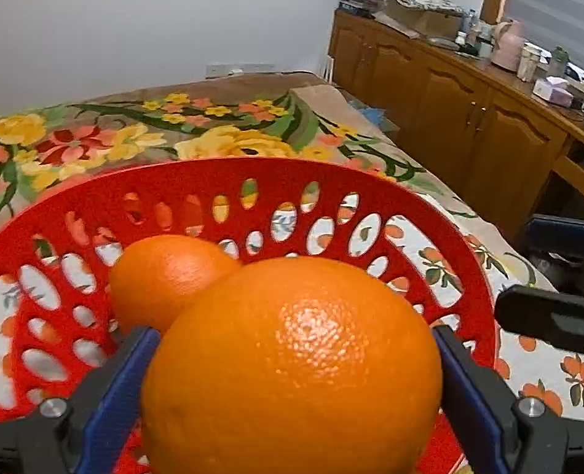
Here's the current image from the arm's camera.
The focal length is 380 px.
- measured depth of the point at (325, 299) (mm): 85
- farther target (the point at (330, 118), the smaller orange): point at (330, 118)
- the point at (219, 172) distance from lens (mm): 250
